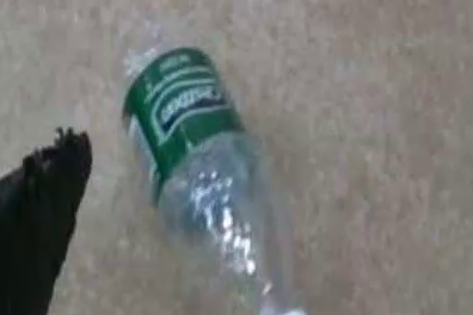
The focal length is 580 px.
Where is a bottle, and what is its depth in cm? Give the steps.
Location: (210, 189)
Opposite edges: (177, 241), (275, 199)
Apparent span = sqrt((275 - 177)**2 + (241 - 199)**2) = 107 px
Actual span ~ 5.2 cm
Distance from the camera = focal length * actual span / apparent span = 580 * 5.2 / 107 = 28.2 cm
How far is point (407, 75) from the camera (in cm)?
37.9
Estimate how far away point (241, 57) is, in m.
0.397
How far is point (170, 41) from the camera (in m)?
0.409
